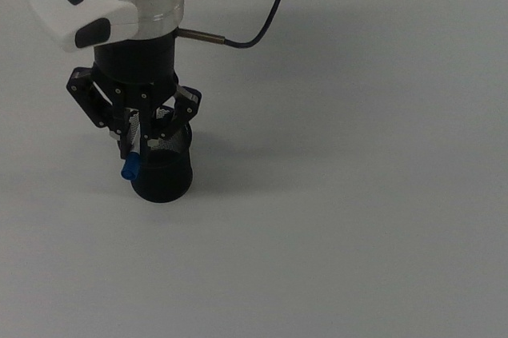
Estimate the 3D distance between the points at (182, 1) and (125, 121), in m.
0.167
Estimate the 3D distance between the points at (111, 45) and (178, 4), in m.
0.070
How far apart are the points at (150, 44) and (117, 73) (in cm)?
4.6
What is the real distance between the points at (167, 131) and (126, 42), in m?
0.125
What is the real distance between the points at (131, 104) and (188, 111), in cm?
5.8
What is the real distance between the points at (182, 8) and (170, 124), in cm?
13.2
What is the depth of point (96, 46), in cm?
64.8
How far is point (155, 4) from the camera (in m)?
0.589
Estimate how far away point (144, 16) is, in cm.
59.4
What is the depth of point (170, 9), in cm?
60.4
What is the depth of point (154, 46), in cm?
63.1
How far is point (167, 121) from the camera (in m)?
0.724
